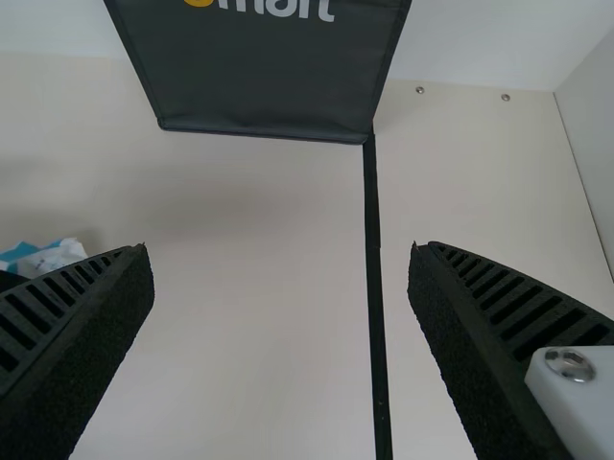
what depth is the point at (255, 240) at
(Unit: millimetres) 468 millimetres
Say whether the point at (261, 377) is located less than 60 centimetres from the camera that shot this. Yes
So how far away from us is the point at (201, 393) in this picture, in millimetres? 391 millimetres
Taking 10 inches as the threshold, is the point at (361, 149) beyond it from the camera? Yes
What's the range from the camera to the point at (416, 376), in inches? 16.4 inches
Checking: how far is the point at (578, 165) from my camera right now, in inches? 22.0 inches
